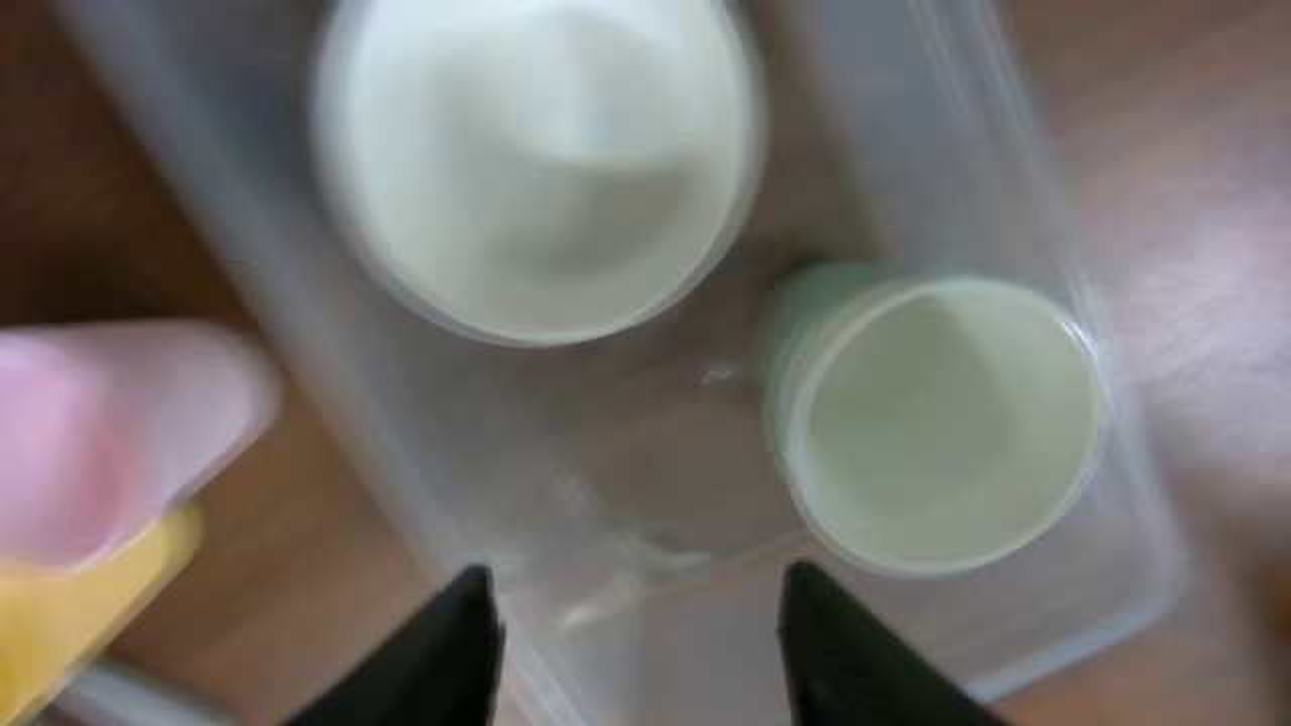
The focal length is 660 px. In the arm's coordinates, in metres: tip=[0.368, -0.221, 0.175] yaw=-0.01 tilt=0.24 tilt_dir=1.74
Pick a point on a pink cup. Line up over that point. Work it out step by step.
Pink cup: at (136, 400)
Going straight down, the gripper lands at: (666, 352)
Error right in the image ≈ -0.162 m
Error up in the image ≈ -0.001 m
Image right, in the arm's axes = (cos(yaw), sin(yaw)) = (cos(-0.01), sin(-0.01)) = (1.000, -0.010)
Image up, in the arm's axes = (-sin(yaw), cos(yaw)) = (0.010, 1.000)
Move = error right · image right + error up · image up = -0.162 · (1.000, -0.010) + (-0.001) · (0.010, 1.000) = (-0.162, 0.001) m
Goal = tip + move = (0.368, -0.221) + (-0.162, 0.001) = (0.206, -0.220) m
Distance to move = √((-0.162)² + 0.001²) = 0.162 m
Lined up already (within 0.02 m)? 0.162 ≥ 0.02, so no
